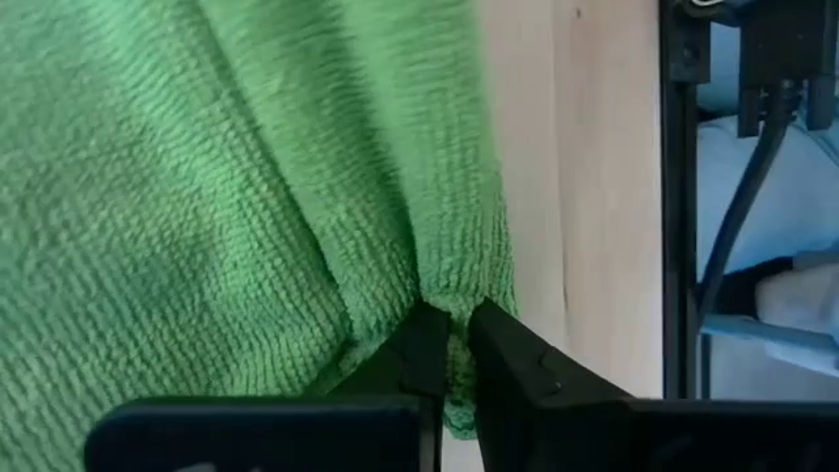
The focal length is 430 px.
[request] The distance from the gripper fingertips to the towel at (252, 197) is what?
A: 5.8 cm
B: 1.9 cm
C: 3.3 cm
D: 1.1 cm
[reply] A
